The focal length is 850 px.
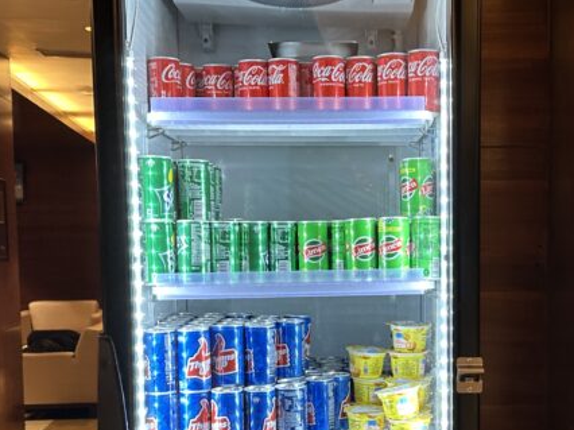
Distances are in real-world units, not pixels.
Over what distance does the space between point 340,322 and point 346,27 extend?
72cm

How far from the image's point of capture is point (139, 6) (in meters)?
1.81

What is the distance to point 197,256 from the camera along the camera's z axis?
179 centimetres

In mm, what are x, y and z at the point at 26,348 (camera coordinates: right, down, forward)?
(-2422, 1267, 8191)

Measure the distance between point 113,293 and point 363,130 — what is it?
26.0 inches

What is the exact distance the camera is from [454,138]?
1.58m

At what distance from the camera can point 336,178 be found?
2132 millimetres

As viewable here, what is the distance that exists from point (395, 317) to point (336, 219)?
0.95 ft

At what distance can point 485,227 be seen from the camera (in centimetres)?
216

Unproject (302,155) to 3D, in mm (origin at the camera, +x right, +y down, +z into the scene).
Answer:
(42, -143, 2147)

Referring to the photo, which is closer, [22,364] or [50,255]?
[22,364]

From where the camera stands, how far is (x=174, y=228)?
178 cm

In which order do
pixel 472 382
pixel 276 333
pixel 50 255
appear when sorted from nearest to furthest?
pixel 472 382 < pixel 276 333 < pixel 50 255

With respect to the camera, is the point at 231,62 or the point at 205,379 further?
the point at 231,62

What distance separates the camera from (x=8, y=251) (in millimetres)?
6566

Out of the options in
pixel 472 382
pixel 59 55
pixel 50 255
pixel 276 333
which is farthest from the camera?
pixel 50 255

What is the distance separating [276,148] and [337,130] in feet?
0.98

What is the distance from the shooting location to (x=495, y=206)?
217cm

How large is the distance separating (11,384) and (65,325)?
268 cm

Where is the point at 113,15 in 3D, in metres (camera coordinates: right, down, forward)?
(-0.30, -0.35, 1.62)

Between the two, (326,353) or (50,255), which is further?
(50,255)

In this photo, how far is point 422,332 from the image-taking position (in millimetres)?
1898

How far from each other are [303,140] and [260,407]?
671 millimetres
